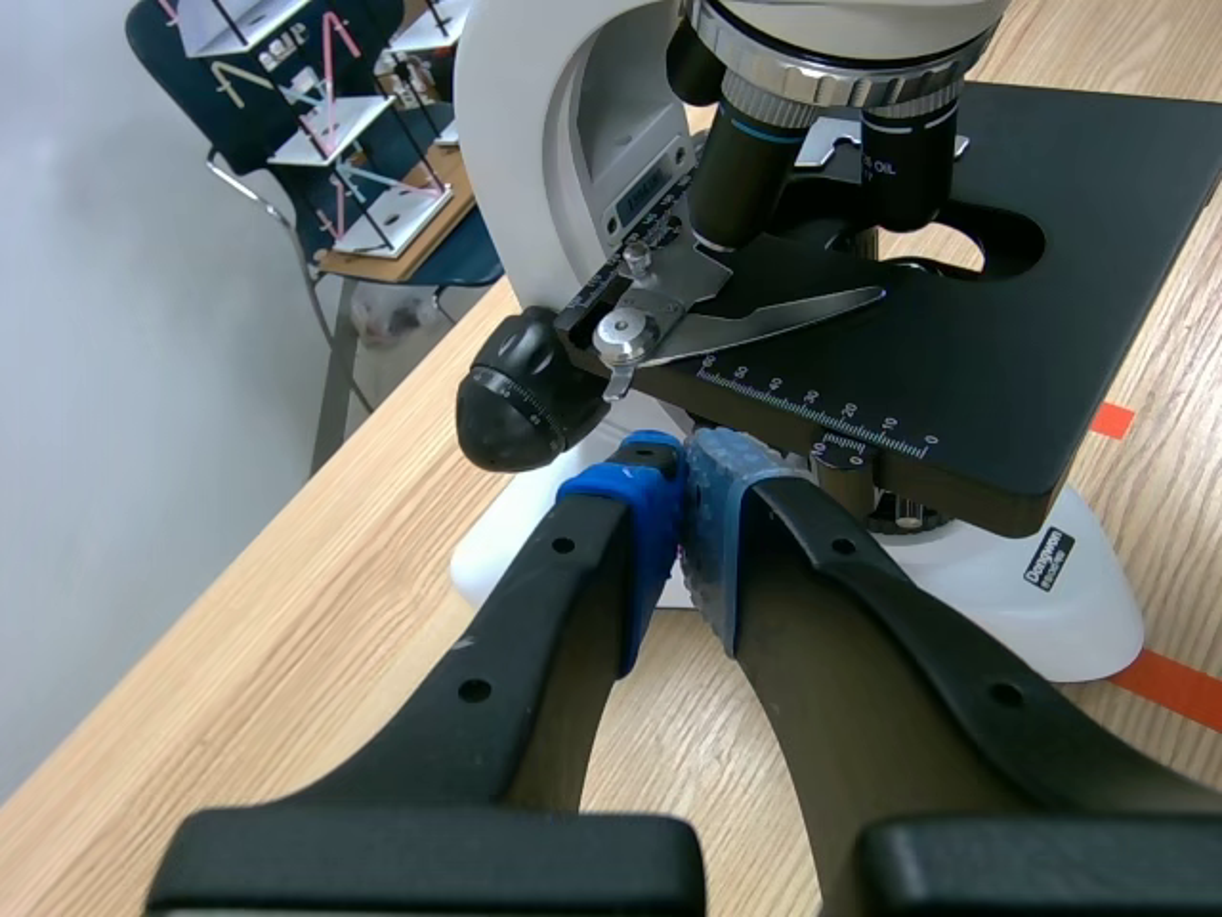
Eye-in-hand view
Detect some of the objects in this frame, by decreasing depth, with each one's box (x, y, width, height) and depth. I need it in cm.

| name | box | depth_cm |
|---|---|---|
| white shelf model | [334, 185, 119, 73] | 117.7 |
| white shelf model | [267, 96, 126, 70] | 105.8 |
| dark blue chair | [126, 0, 376, 411] | 105.2 |
| red tape strip | [1090, 401, 46, 38] | 35.2 |
| red tape strip | [1111, 650, 111, 82] | 28.7 |
| white microscope | [453, 0, 763, 682] | 22.9 |

